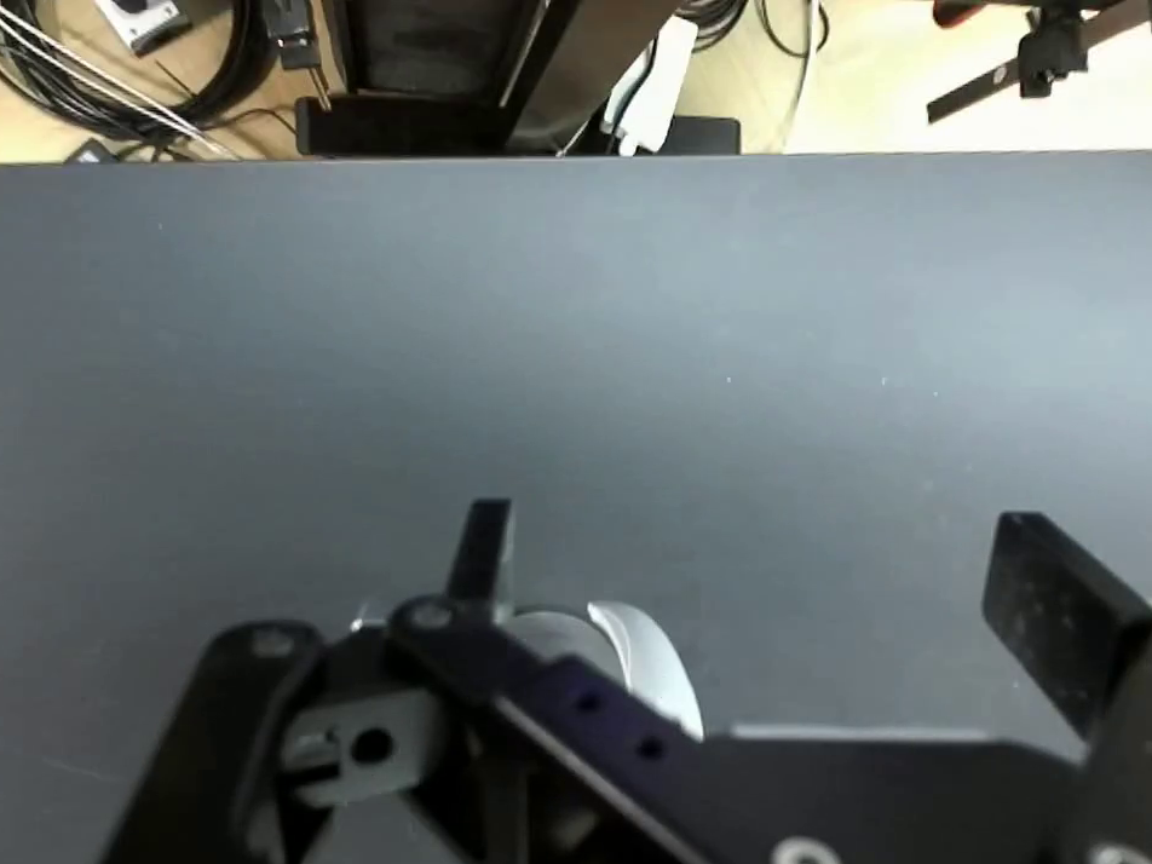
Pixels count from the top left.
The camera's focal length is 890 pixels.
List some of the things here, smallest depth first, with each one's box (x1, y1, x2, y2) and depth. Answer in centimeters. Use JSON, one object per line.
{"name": "black metal stand", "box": [265, 0, 676, 157], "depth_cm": 96.9}
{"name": "white power strip", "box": [603, 17, 698, 155], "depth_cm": 132.4}
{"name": "black metal stand", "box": [565, 115, 742, 157], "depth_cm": 139.4}

